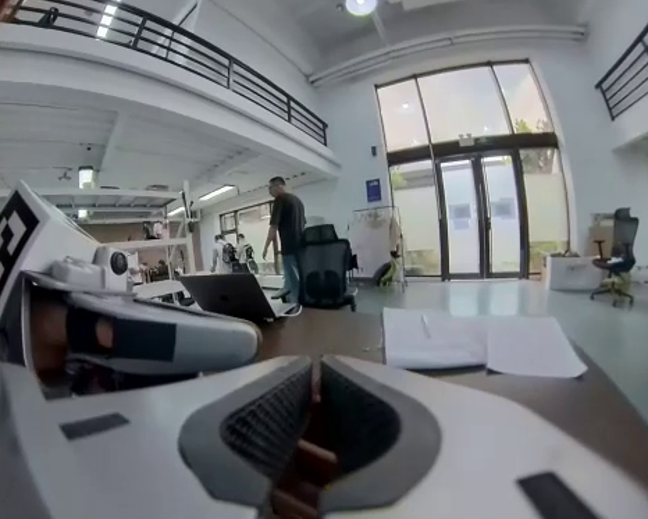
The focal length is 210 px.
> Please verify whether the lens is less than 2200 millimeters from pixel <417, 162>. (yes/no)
no
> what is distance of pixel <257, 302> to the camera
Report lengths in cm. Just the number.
61
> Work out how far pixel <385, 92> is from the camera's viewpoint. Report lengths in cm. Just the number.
351
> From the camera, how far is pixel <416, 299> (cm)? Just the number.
288
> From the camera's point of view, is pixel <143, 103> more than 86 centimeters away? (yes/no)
yes
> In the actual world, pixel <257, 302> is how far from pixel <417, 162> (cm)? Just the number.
406
